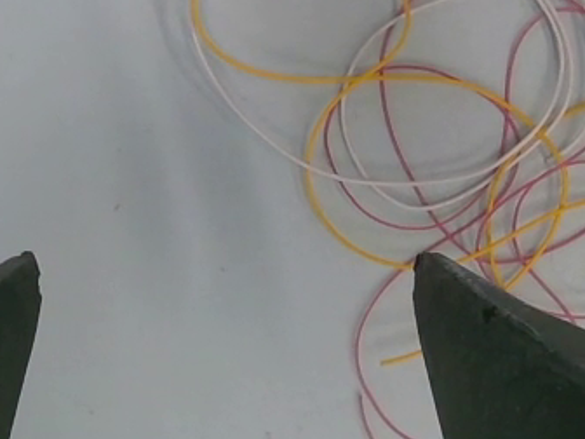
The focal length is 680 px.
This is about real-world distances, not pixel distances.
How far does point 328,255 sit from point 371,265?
1.9 cm

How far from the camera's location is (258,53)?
0.949 ft

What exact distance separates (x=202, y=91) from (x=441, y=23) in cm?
10.4

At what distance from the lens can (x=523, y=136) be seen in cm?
28.1

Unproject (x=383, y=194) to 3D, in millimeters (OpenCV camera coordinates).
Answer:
(38, -11, 289)

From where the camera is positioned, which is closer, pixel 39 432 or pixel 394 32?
pixel 394 32

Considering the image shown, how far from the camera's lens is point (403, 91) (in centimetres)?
28.4

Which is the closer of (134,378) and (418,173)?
(418,173)

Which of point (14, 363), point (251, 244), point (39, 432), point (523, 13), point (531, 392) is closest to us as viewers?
point (531, 392)

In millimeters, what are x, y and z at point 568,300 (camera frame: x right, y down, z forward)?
(112, 33, 289)

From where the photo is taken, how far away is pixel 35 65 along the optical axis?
0.30 metres

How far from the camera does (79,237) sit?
1.017ft

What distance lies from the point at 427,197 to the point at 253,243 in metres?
0.08

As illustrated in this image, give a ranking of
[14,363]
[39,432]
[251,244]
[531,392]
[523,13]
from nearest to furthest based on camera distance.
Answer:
[531,392] < [14,363] < [523,13] < [251,244] < [39,432]

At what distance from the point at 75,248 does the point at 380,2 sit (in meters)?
0.17

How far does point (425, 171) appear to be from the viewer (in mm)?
288

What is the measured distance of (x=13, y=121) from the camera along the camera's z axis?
0.31 m

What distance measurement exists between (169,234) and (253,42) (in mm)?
92

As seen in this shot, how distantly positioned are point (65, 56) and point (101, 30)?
21mm

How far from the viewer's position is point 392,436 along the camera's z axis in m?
0.31

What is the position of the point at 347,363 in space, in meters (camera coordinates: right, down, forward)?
(0.023, 0.062, 0.304)

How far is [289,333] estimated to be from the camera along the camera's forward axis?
0.30m

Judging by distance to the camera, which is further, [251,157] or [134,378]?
[134,378]
